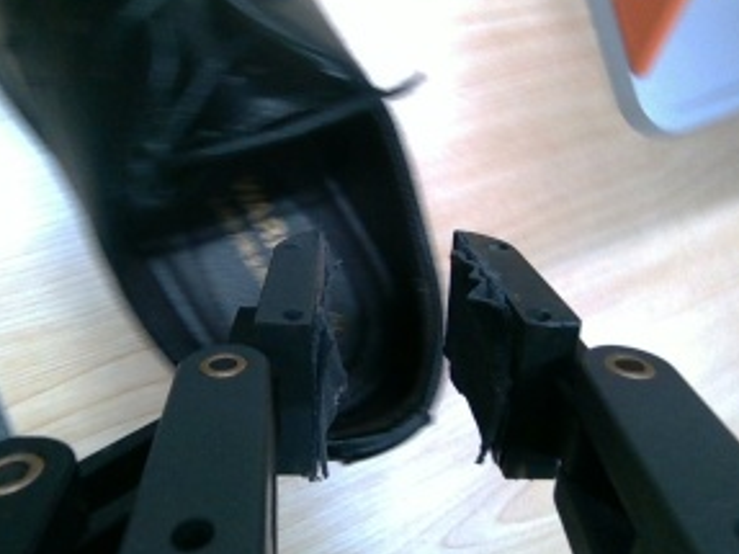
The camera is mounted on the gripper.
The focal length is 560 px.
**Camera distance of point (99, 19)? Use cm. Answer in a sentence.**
Along the camera's viewing axis, point (99, 19) is 19.2 cm out.

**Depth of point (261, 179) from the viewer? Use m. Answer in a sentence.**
The z-distance from the camera to point (261, 179) is 0.218 m.

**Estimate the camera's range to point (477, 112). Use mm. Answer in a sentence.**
From where the picture was taken, point (477, 112) is about 248 mm away.

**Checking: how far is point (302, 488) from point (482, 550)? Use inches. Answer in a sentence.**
The segment joining point (302, 488) and point (482, 550) has a length of 3.6 in.

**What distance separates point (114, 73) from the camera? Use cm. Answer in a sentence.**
From where the picture was taken, point (114, 73) is about 19.4 cm away.

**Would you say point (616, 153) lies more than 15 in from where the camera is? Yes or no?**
no

